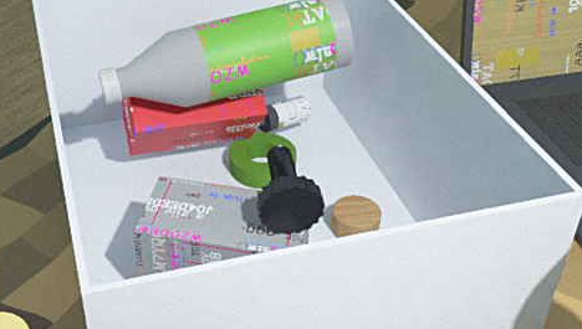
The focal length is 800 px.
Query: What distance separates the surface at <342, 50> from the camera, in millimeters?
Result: 673
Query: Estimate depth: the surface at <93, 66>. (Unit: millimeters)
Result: 776
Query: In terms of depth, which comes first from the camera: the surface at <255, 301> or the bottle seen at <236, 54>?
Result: surface at <255, 301>
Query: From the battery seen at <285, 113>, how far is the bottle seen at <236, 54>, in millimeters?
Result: 147
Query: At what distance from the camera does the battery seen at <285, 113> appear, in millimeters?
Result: 780
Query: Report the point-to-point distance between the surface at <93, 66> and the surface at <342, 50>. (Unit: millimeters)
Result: 260
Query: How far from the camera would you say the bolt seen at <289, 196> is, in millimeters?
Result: 565
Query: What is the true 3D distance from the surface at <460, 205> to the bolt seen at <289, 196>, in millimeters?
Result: 150
